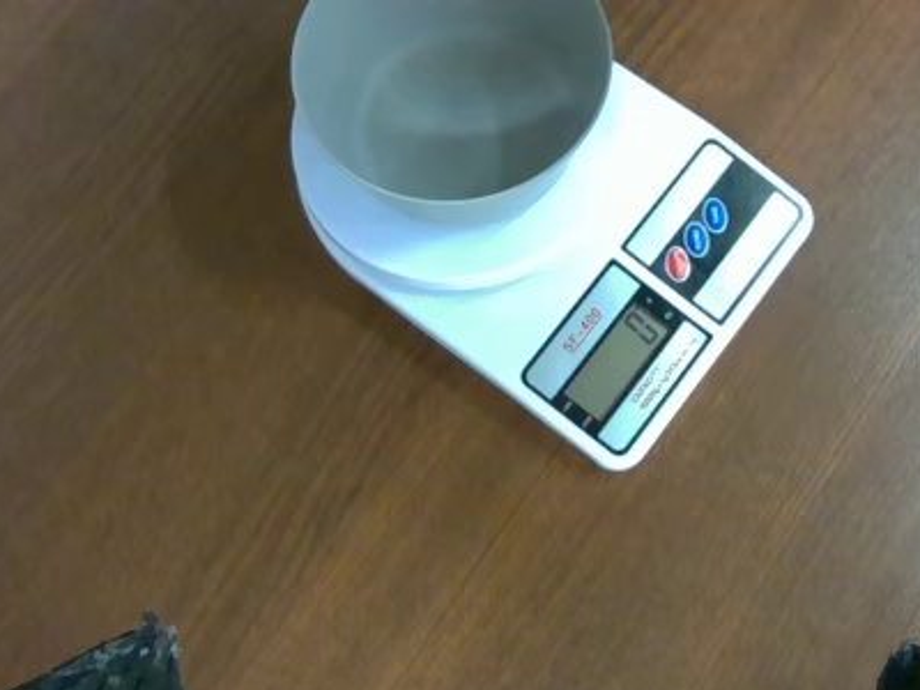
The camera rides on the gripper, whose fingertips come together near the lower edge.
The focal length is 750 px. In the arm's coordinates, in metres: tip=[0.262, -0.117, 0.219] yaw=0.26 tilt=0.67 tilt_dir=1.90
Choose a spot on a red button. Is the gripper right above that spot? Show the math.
Red button: pixel (679, 263)
Where the gripper would land: (564, 608)
Error right in the image: about 0.051 m
Error up in the image: about 0.148 m
Image right, in the arm's axes = (cos(yaw), sin(yaw)) = (cos(0.26), sin(0.26)) = (0.966, 0.257)
Image up, in the arm's axes = (-sin(yaw), cos(yaw)) = (-0.257, 0.966)
Move = error right * image right + error up * image up = 0.051 * (0.966, 0.257) + 0.148 * (-0.257, 0.966) = (0.011, 0.156) m
Target = tip + move = (0.262, -0.117) + (0.011, 0.156) = (0.273, 0.039) m
Distance to move = sqrt(0.011^2 + 0.156^2) = 0.156 m
Lined up (within 0.02 m)? 0.156 >= 0.02, so no
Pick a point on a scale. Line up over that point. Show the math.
Scale: pixel (587, 297)
Where the gripper would land: (564, 608)
Error right in the image: about 0.010 m
Error up in the image: about 0.131 m
Image right, in the arm's axes = (cos(yaw), sin(yaw)) = (cos(0.26), sin(0.26)) = (0.966, 0.257)
Image up, in the arm's axes = (-sin(yaw), cos(yaw)) = (-0.257, 0.966)
Move = error right * image right + error up * image up = 0.010 * (0.966, 0.257) + 0.131 * (-0.257, 0.966) = (-0.024, 0.129) m
Target = tip + move = (0.262, -0.117) + (-0.024, 0.129) = (0.238, 0.012) m
Distance to move = sqrt((-0.024)^2 + 0.129^2) = 0.131 m
Already lined up (within 0.02 m)? 0.131 >= 0.02, so no
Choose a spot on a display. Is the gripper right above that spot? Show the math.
Display: pixel (622, 355)
Where the gripper would land: (564, 608)
Error right in the image: about 0.025 m
Error up in the image: about 0.106 m
Image right, in the arm's axes = (cos(yaw), sin(yaw)) = (cos(0.26), sin(0.26)) = (0.966, 0.257)
Image up, in the arm's axes = (-sin(yaw), cos(yaw)) = (-0.257, 0.966)
Move = error right * image right + error up * image up = 0.025 * (0.966, 0.257) + 0.106 * (-0.257, 0.966) = (-0.003, 0.109) m
Target = tip + move = (0.262, -0.117) + (-0.003, 0.109) = (0.259, -0.008) m
Distance to move = sqrt((-0.003)^2 + 0.109^2) = 0.109 m
Lined up (within 0.02 m)? 0.109 >= 0.02, so no
